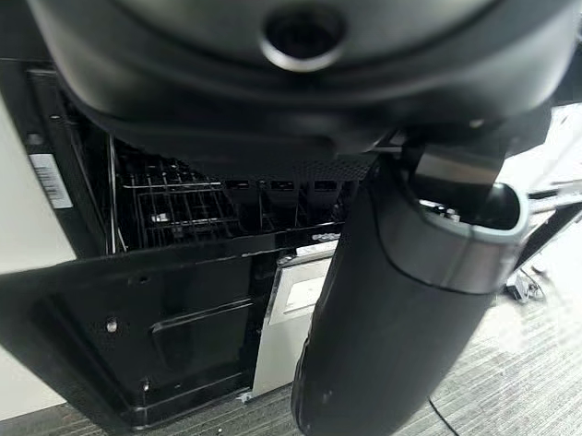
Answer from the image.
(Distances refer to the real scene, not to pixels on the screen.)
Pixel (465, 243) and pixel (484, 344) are 1.03 m apart.
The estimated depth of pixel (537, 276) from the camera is 1.04 m.
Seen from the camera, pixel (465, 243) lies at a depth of 0.05 m.
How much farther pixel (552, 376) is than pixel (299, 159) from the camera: 0.70 m.
